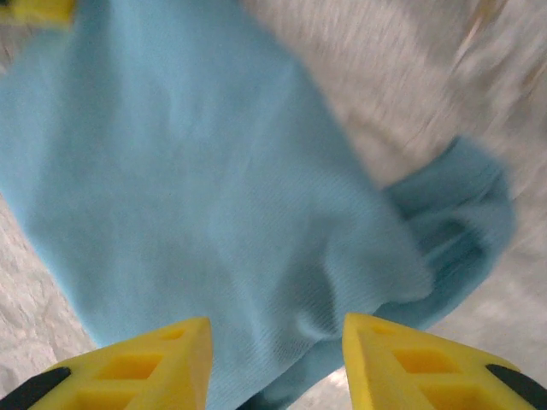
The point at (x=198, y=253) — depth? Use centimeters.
16.1 cm.
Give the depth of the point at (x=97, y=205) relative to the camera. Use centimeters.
17.4 cm.
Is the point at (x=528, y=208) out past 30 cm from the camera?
No.
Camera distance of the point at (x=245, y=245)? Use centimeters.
15.0 cm.
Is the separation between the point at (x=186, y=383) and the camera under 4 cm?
No.
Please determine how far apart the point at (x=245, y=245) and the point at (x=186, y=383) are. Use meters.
0.082 m.
